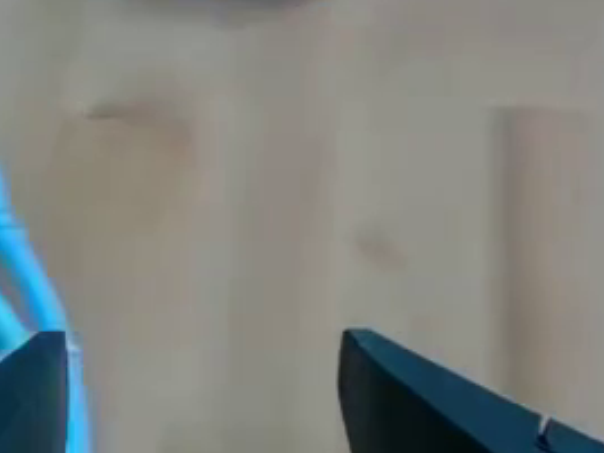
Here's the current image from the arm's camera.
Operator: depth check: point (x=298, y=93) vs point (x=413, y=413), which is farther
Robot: point (x=298, y=93)
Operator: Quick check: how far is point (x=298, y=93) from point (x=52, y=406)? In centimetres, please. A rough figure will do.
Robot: 16
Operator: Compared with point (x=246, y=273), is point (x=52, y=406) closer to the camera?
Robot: yes
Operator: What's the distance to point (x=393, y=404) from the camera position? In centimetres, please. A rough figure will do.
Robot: 9
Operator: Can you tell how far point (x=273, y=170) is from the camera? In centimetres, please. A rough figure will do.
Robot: 22
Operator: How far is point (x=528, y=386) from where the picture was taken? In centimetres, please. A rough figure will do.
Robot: 21
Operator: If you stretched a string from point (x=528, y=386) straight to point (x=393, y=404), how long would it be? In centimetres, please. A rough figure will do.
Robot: 13
